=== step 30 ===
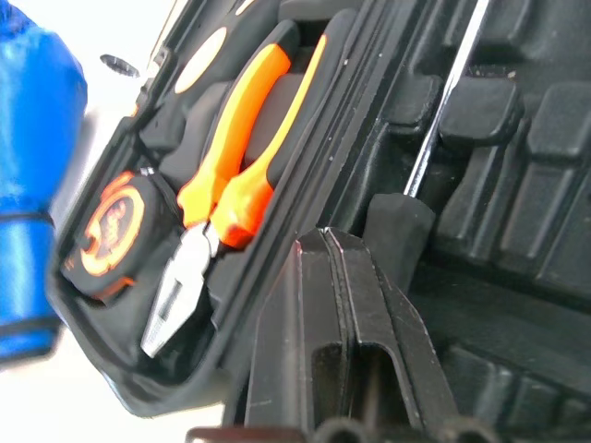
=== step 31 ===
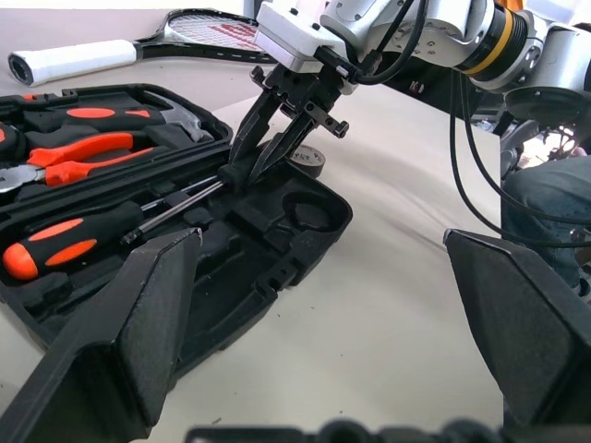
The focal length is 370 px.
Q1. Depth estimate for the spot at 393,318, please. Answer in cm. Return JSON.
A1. {"estimate_cm": 25.3}

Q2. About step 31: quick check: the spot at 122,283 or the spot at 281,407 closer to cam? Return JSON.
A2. {"estimate": "spot at 122,283"}

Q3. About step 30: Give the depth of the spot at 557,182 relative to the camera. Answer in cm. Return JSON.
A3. {"estimate_cm": 8.0}

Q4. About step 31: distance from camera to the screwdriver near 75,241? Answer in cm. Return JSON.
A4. {"estimate_cm": 20.2}

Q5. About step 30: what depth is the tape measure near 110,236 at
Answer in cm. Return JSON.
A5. {"estimate_cm": 15.0}

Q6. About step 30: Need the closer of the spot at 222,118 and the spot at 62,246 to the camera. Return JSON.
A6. {"estimate": "spot at 222,118"}

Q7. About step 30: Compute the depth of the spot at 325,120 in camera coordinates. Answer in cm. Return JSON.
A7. {"estimate_cm": 10.4}

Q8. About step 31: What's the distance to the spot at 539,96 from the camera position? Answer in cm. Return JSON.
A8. {"estimate_cm": 29.4}

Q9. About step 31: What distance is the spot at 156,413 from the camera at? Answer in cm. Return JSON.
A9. {"estimate_cm": 7.1}

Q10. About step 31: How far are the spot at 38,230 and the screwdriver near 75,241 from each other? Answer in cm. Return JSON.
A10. {"estimate_cm": 2.2}

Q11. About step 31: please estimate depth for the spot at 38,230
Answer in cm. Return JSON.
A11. {"estimate_cm": 20.2}

